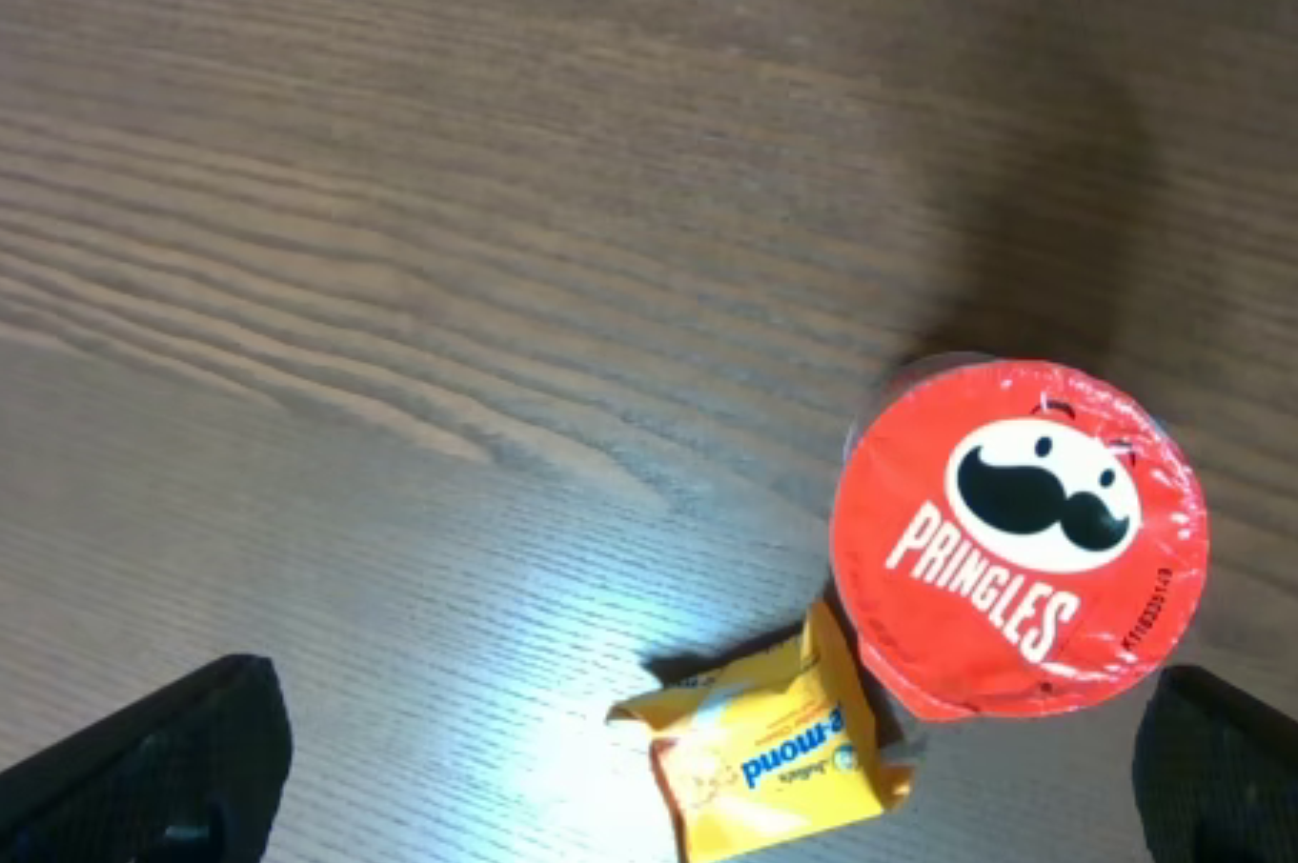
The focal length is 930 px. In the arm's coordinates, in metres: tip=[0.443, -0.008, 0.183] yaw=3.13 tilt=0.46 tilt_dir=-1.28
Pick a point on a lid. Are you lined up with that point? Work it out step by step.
Lid: pixel (1019, 518)
Going straight down, the gripper lands at: (793, 482)
Gap right in the picture: about 0.049 m
Gap up in the picture: about 0.007 m, ignoring height (the point only appears below the landing spot because of the viewpoint)
Picture right, in the arm's axes = (cos(yaw), sin(yaw)) = (cos(3.13), sin(3.13)) = (-1.000, 0.012)
Picture up, in the arm's axes = (-sin(yaw), cos(yaw)) = (-0.012, -1.000)
Move = gap right * picture right + gap up * picture up = 0.049 * (-1.000, 0.012) + 0.007 * (-0.012, -1.000) = (-0.049, -0.006) m
New position = tip + move = (0.443, -0.008) + (-0.049, -0.006) = (0.394, -0.014) m
Length of the move = sqrt((-0.049)^2 + (-0.006)^2) = 0.049 m
Lined up (within 0.02 m)? 0.049 >= 0.02, so no
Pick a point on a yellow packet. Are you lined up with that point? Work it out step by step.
Yellow packet: pixel (764, 752)
Going straight down, the gripper lands at: (793, 482)
Gap right in the picture: about -0.006 m
Gap up in the picture: about -0.073 m
Picture right, in the arm's axes = (cos(yaw), sin(yaw)) = (cos(3.13), sin(3.13)) = (-1.000, 0.012)
Picture up, in the arm's axes = (-sin(yaw), cos(yaw)) = (-0.012, -1.000)
Move = gap right * picture right + gap up * picture up = -0.006 * (-1.000, 0.012) + (-0.073) * (-0.012, -1.000) = (0.007, 0.073) m
New position = tip + move = (0.443, -0.008) + (0.007, 0.073) = (0.450, 0.065) m
Length of the move = sqrt(0.007^2 + 0.073^2) = 0.073 m
Lined up (within 0.02 m)? 0.073 >= 0.02, so no
